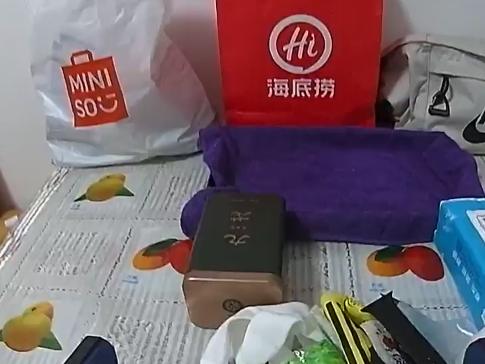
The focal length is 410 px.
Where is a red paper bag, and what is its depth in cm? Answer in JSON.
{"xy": [299, 45], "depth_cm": 53.2}
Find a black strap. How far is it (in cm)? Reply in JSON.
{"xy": [423, 361], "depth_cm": 27.3}
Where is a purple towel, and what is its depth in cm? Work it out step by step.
Location: (346, 179)
Endpoints: (208, 179), (484, 191)
Size in the image = sqrt((484 - 208)^2 + (191 - 179)^2) = 276 px
Actual size: about 34.0 cm
Distance = focal length * actual size / size in the image = 410 * 34.0 / 276 = 50.5 cm
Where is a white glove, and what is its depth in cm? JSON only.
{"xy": [255, 351], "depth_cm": 28.8}
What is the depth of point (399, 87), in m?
0.60
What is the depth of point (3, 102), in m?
0.65
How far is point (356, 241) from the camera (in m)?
0.44
